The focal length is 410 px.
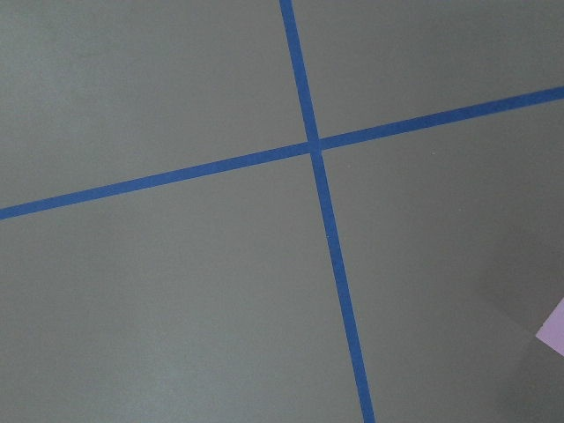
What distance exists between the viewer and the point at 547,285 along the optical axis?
338mm

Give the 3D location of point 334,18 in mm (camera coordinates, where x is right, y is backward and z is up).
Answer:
(44, -342, 163)

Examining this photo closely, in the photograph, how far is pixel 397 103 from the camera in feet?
1.119

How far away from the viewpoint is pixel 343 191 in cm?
35.0

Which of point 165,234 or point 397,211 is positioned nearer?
point 397,211

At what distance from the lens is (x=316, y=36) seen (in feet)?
1.130

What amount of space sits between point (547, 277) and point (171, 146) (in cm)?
33.8

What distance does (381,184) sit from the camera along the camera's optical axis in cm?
34.7

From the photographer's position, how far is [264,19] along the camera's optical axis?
1.141 feet

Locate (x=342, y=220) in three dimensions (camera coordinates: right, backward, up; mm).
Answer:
(52, -352, -6)

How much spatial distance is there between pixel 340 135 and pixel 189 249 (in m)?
0.167

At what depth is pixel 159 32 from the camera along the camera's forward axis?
0.358 m

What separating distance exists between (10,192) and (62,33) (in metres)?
0.154

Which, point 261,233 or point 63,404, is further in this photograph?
point 63,404

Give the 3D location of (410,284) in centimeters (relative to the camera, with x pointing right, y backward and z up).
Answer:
(10.9, -35.0, -6.1)

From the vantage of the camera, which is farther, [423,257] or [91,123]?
[91,123]

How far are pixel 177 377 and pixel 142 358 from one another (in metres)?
0.038

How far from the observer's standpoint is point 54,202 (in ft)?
1.244

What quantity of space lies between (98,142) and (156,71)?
8.3 centimetres

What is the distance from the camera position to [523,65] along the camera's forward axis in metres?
0.329

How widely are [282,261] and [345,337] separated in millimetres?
86
